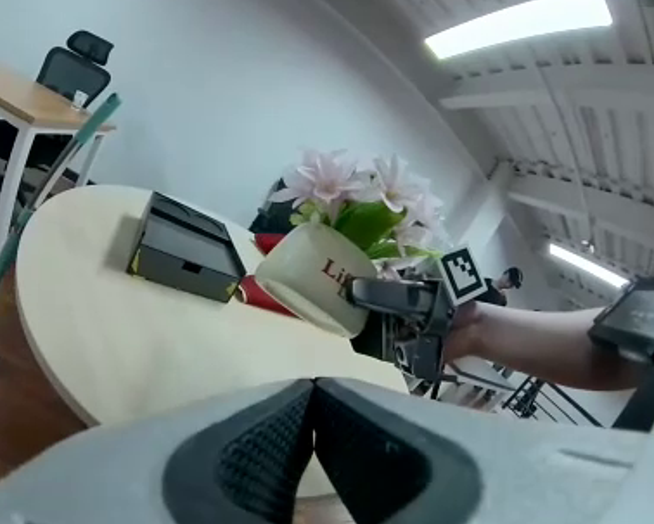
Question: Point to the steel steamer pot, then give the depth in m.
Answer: I'd need a view that shows the steel steamer pot, and this one doesn't.

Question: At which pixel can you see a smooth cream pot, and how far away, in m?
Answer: x=310, y=275, 0.23 meters

